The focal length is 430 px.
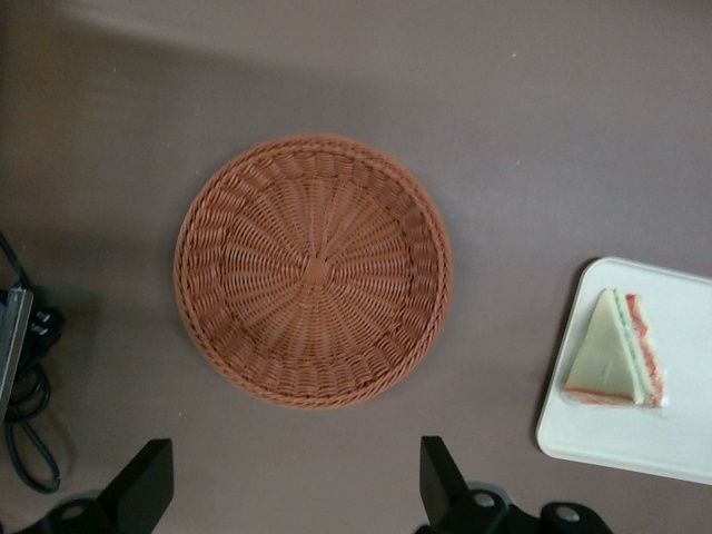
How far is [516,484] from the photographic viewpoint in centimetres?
56.4

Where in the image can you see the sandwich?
(617, 353)

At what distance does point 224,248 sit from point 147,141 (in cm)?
14.7

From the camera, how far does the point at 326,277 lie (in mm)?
502

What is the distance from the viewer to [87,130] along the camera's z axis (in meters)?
0.475

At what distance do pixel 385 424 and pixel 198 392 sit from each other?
0.765 feet

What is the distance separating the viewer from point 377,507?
556 millimetres

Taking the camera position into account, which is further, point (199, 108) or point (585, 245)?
point (585, 245)

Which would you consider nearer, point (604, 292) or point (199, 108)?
point (199, 108)

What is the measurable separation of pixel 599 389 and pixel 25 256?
682mm

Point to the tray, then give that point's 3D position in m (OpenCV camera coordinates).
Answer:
(622, 444), at (0.347, 0.226, 0.565)

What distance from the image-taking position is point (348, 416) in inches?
21.14

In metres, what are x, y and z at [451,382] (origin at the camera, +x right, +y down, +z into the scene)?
(0.115, 0.137, 0.541)

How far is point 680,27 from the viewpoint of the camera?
1.646 feet

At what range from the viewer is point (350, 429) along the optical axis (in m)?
0.540

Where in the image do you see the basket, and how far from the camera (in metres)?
(313, 272), 0.499 metres

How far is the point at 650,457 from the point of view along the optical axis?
56.9 cm

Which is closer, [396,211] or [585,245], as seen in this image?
[396,211]

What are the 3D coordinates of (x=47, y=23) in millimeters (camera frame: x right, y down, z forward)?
(-332, -265, 459)

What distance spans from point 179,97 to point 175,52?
0.155 feet
